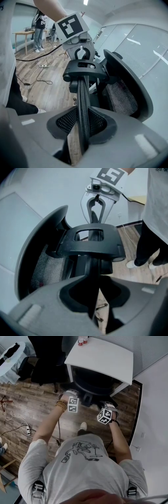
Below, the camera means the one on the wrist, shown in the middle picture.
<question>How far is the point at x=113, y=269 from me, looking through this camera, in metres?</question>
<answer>The camera is 0.854m from the point at x=113, y=269.</answer>
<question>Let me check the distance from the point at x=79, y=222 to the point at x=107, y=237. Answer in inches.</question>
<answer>roughly 49.3in</answer>
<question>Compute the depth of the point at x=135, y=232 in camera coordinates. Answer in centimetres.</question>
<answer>The depth is 81.7cm.</answer>
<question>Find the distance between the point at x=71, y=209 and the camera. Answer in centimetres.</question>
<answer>Its depth is about 85.2cm.</answer>
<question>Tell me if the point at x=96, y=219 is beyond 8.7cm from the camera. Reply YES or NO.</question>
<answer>YES</answer>
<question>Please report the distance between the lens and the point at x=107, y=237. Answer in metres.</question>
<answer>0.088m.</answer>
